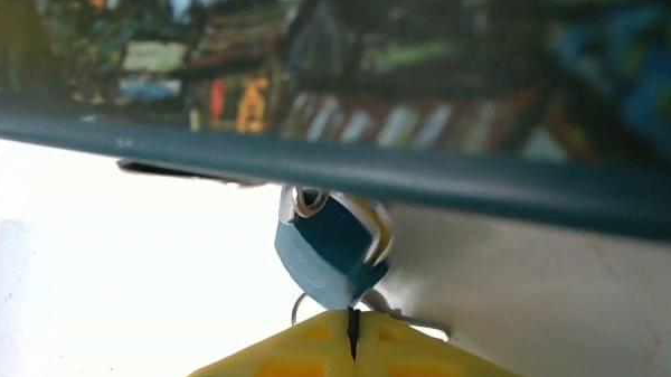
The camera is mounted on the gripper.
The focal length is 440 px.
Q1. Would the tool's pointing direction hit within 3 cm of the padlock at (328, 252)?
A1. yes

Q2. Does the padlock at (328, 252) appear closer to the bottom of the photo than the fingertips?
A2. no

